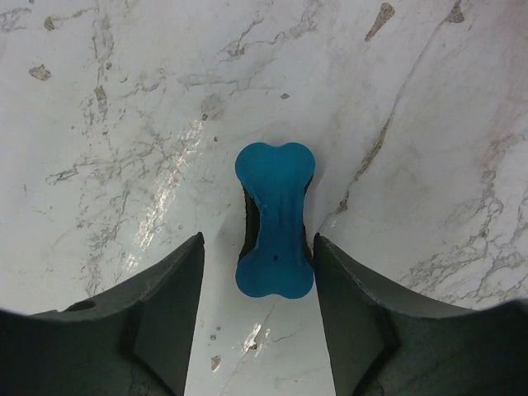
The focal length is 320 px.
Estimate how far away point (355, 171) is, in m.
0.166
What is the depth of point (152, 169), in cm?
17.0
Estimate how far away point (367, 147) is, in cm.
16.5
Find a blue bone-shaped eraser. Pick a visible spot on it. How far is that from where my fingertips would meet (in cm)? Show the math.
Where the fingertips would meet: at (258, 244), depth ≈ 14.9 cm
Blue bone-shaped eraser: at (275, 175), depth ≈ 14.4 cm
Ahead = object depth - fingertip depth = 14.4 - 14.9 = -0.5 cm
Right of the fingertips ≈ 0.8 cm
Down from the fingertips ≈ -3.1 cm
Straight-line distance = √(ahead² + right² + down²) = √((-0.5)² + 0.8² + (-3.1)²) = 3.2 cm
